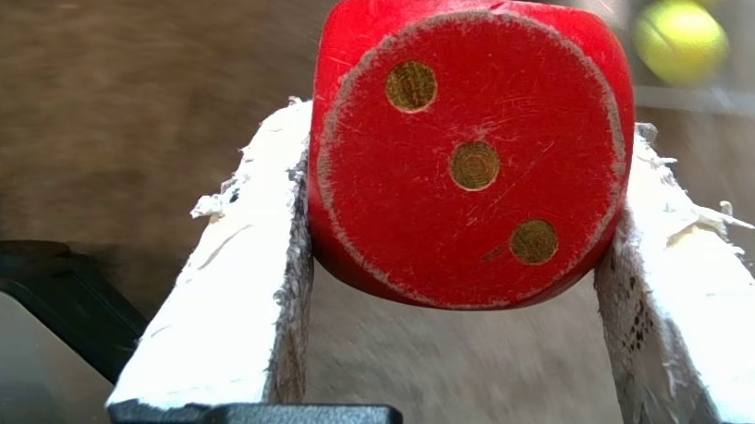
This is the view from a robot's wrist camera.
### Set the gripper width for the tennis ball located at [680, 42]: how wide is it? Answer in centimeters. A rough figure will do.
8 cm.

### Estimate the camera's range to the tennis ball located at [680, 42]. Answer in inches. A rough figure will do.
20 in.

